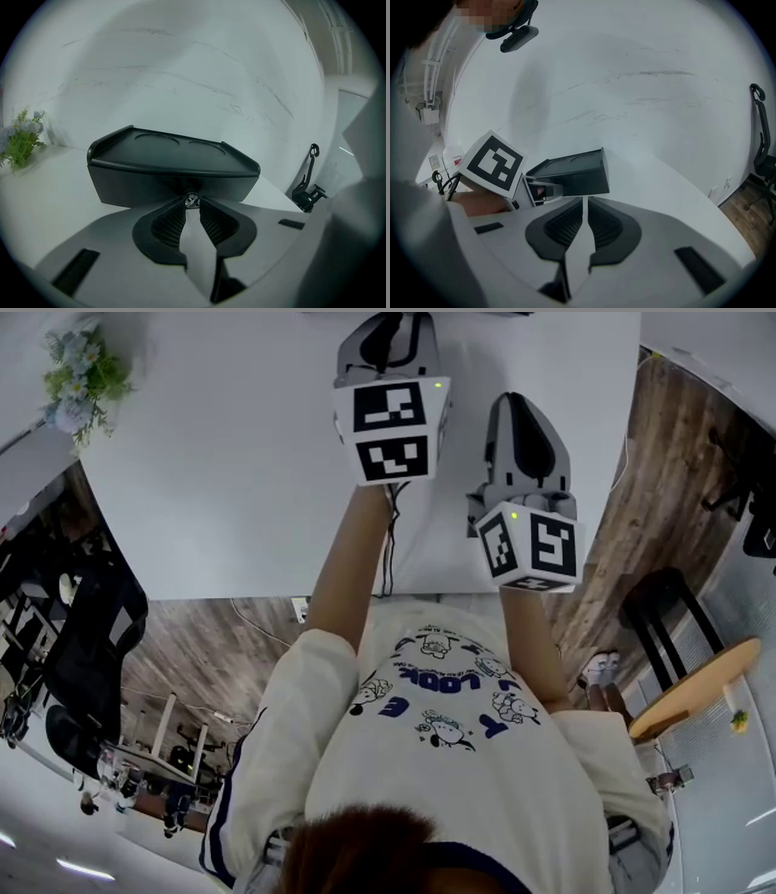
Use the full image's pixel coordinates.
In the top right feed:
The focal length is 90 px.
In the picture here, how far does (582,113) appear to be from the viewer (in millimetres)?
287

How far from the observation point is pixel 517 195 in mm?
88

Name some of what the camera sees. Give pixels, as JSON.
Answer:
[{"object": "box", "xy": [574, 172]}]

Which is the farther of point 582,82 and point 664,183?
point 664,183

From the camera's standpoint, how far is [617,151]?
0.990 ft

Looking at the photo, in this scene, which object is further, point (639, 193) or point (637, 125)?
point (639, 193)

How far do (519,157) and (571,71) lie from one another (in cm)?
32.1

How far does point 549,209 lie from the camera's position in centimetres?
7.0

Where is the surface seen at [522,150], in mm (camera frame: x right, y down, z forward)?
(-285, -14, 374)

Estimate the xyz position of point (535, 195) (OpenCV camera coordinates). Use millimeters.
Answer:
(-75, 66, 125)

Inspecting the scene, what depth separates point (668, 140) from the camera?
0.255 m

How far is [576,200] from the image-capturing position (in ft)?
0.309

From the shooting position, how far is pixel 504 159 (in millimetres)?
87

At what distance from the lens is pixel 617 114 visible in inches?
10.56

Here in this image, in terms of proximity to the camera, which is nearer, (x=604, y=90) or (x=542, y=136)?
(x=604, y=90)

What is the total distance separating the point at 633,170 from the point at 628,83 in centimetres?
29.7

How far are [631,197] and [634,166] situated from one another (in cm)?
14.8

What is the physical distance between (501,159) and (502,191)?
1.42 inches
